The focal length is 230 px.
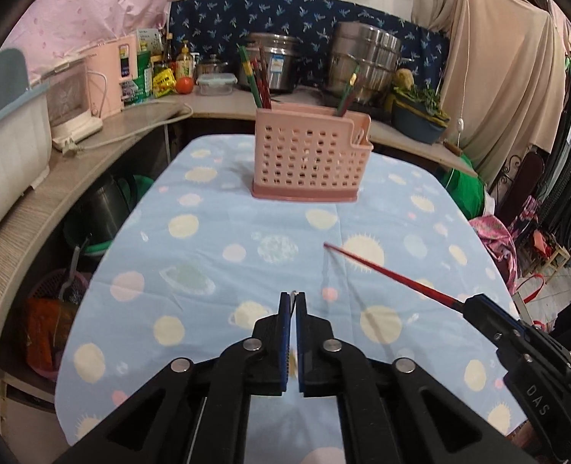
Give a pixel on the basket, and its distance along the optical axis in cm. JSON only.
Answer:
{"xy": [310, 164], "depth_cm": 34.5}

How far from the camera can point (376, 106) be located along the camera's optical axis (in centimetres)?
78.5

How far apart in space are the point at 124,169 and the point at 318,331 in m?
0.714

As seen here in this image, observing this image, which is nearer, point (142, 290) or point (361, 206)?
point (142, 290)

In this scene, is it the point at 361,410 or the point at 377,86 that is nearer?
the point at 361,410

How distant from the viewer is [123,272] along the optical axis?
24.3 cm

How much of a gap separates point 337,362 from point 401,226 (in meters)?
0.356

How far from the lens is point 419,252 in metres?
0.329

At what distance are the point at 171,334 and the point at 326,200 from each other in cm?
31.0

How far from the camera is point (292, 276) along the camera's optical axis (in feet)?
0.911

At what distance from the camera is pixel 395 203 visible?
0.420 m

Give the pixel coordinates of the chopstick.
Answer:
(391, 274)

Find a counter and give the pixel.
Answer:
[85, 157]

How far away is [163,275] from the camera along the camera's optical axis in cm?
25.2

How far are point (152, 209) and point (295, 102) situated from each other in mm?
669

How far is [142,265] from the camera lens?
0.256 m

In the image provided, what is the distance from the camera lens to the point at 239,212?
0.348m

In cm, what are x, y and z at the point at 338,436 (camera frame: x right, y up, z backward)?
(4.7, -18.6, -14.8)

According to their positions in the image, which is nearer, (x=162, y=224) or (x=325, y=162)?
(x=162, y=224)

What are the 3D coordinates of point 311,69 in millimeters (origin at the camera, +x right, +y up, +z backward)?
(129, 839, -994)
